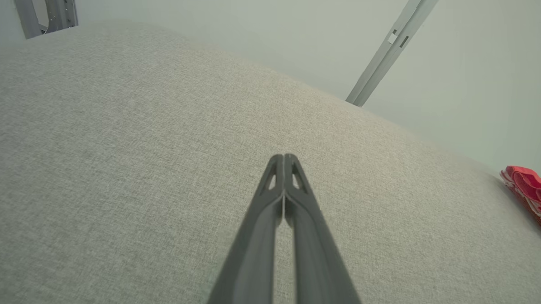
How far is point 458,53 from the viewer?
628 mm

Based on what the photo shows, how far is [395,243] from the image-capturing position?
0.693 feet

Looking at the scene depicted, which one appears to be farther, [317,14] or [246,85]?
[317,14]

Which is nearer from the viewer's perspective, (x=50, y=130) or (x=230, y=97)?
(x=50, y=130)

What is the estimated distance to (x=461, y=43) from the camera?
612 millimetres

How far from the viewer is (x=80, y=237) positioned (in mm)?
139

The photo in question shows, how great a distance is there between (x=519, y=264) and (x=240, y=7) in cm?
79.1

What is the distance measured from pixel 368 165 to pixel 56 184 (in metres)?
0.307

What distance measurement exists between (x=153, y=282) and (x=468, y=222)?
0.359m

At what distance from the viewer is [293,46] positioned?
68.0 centimetres

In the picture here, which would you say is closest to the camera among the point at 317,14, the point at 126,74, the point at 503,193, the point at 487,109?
the point at 126,74

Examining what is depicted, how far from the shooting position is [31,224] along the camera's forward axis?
135 millimetres

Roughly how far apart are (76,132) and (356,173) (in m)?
0.281

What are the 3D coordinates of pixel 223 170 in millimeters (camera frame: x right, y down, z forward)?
(-42, 17, 204)

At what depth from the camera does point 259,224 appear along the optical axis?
0.223 ft

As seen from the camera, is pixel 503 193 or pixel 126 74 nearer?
pixel 126 74

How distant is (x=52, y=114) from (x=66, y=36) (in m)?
0.180

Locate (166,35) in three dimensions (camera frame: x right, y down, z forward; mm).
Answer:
(-181, -204, 379)

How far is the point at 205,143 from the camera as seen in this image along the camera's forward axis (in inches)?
8.59

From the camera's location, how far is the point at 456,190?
1.049 feet

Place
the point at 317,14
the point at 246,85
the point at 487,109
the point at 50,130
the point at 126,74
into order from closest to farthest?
the point at 50,130
the point at 126,74
the point at 246,85
the point at 317,14
the point at 487,109

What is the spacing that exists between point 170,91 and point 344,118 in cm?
26.3

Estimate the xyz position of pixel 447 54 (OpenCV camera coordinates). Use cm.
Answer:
(53.9, -29.9, 63.6)
